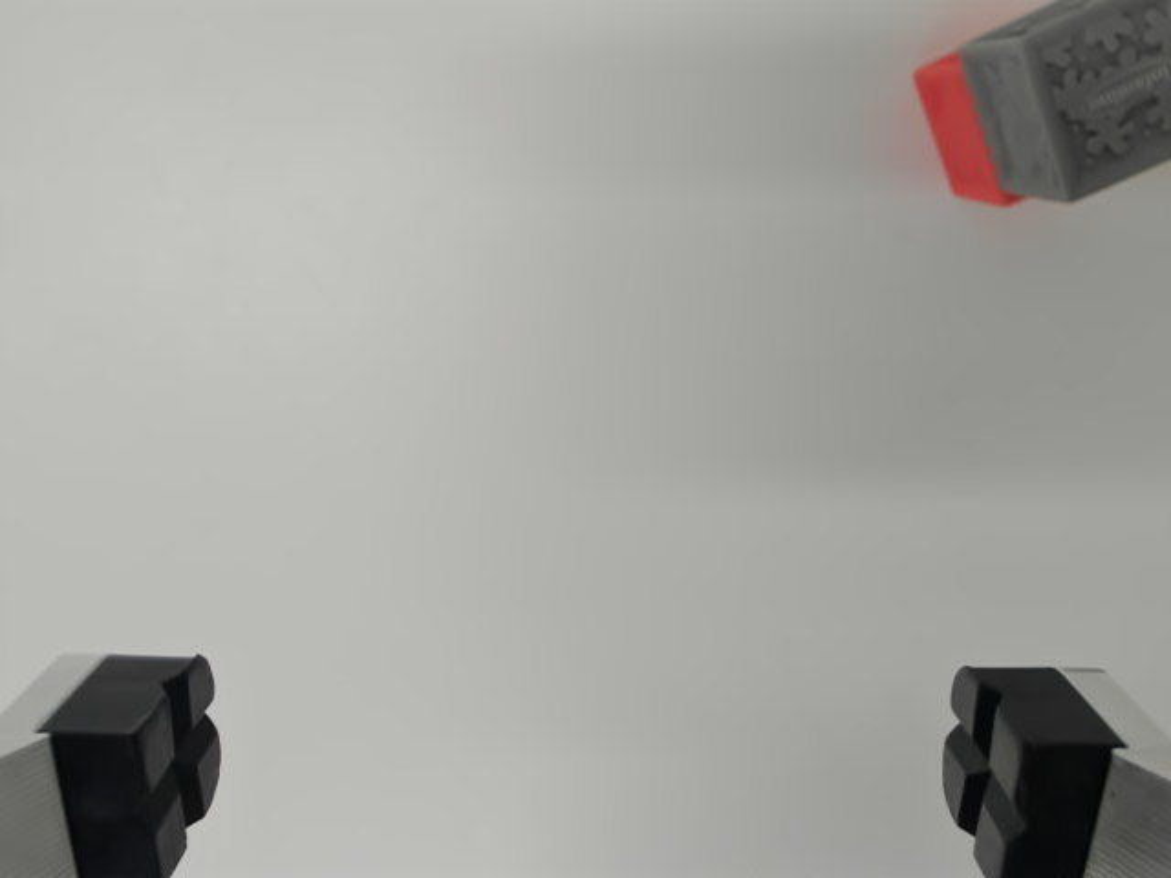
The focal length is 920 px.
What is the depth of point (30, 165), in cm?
39.9
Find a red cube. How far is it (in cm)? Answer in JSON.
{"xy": [959, 125], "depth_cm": 35.4}
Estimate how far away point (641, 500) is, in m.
0.445
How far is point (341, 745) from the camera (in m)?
0.493
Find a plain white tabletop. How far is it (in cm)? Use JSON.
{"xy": [549, 403], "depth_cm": 43.0}
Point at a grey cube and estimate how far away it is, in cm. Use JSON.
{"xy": [1080, 92], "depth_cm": 28.6}
